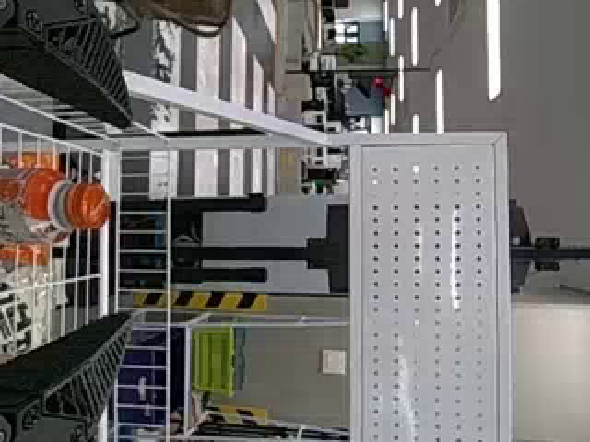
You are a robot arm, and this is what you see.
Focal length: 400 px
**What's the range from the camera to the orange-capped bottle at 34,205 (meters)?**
0.30

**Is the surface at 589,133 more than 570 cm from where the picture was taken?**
No

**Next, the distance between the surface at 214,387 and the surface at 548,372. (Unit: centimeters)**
164

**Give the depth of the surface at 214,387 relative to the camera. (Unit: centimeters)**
189

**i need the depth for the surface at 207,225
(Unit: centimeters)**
232

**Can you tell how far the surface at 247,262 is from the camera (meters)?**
2.27

